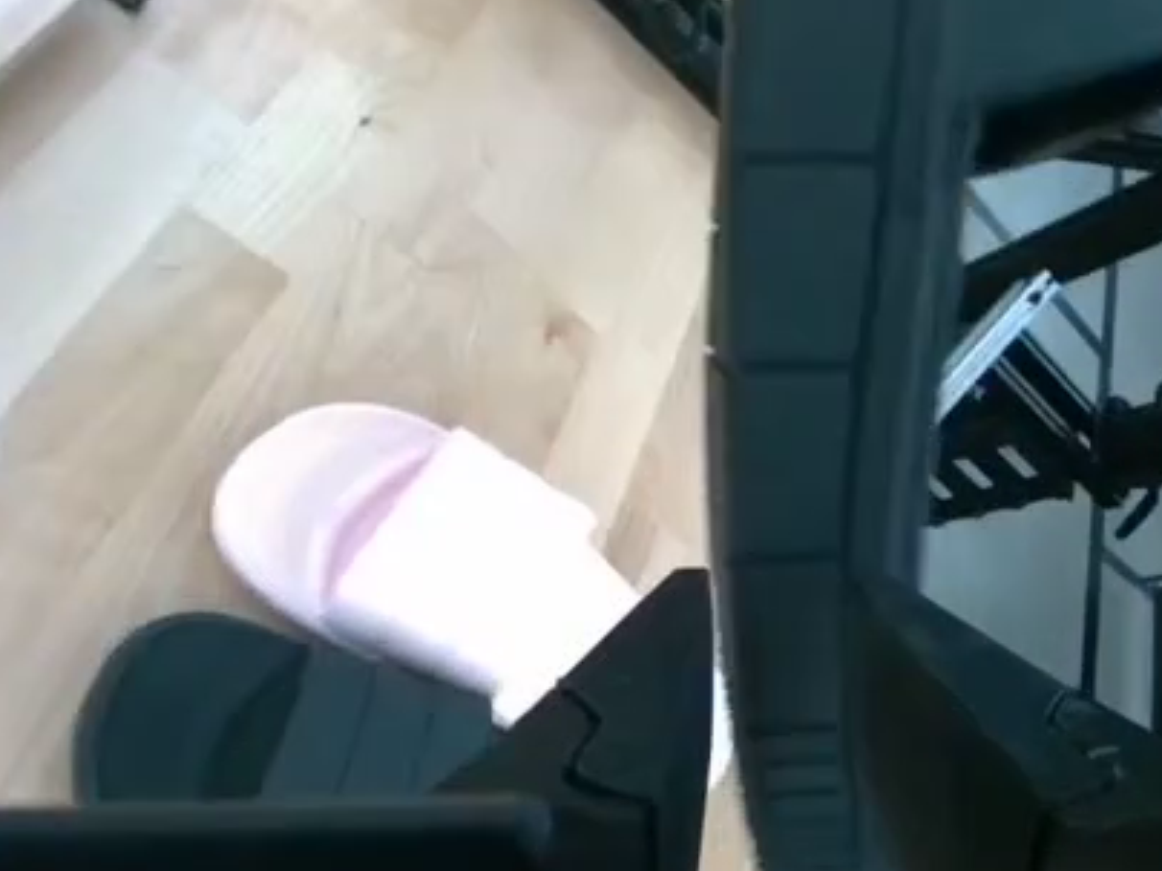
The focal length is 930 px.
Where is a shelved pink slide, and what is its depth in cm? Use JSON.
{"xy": [415, 547], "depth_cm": 34.7}
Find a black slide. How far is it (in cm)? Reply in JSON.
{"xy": [234, 711], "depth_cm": 31.6}
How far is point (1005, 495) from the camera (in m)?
0.85
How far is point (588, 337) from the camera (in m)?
0.49
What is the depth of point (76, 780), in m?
0.29
